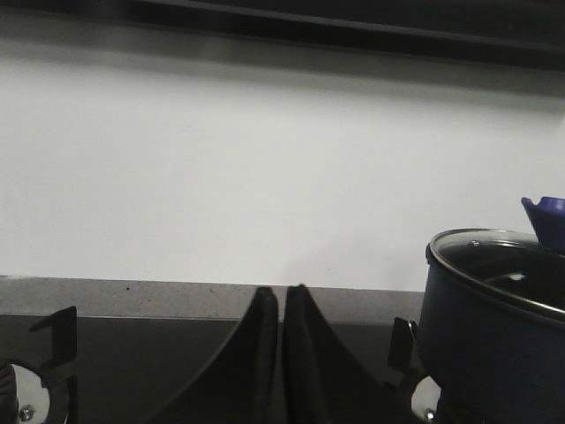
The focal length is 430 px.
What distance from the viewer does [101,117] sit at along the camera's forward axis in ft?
1.641

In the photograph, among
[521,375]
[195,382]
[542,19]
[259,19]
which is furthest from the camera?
[542,19]

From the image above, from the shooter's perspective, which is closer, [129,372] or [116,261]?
[129,372]

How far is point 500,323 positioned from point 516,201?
385 mm

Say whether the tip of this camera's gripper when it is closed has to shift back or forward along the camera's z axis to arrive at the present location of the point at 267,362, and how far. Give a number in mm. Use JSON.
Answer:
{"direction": "back", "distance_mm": 40}

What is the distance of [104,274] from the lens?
1.805 feet

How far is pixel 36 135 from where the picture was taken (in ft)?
1.629

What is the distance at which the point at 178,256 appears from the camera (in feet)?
1.826

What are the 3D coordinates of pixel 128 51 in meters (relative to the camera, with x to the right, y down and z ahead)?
(-0.172, -0.159, 0.487)

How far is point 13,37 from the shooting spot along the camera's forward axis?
0.469 metres

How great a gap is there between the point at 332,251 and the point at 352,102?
0.638ft

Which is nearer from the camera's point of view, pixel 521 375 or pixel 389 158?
pixel 521 375

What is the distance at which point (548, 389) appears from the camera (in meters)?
0.253

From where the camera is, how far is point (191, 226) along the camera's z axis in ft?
1.799

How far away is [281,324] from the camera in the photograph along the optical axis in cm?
40.5

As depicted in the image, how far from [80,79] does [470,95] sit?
0.464m

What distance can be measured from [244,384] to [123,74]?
1.596 ft

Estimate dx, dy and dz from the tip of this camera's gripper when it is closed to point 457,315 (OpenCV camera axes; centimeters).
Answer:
(11.5, 4.7, 17.3)

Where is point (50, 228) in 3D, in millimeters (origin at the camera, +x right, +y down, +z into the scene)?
(-279, 41, 527)

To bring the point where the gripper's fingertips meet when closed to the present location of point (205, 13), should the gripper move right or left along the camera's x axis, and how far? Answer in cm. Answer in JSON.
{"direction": "left", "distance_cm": 7.5}

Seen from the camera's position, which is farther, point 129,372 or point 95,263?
point 95,263

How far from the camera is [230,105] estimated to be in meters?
0.516

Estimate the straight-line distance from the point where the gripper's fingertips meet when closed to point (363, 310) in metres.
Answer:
0.448

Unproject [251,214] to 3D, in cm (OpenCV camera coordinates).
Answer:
(-4.1, 2.5, 55.4)

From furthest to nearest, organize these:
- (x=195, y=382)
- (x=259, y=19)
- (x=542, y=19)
1. (x=542, y=19)
2. (x=259, y=19)
3. (x=195, y=382)

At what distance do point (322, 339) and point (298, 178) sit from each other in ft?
1.534

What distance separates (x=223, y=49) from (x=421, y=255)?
37.2 cm
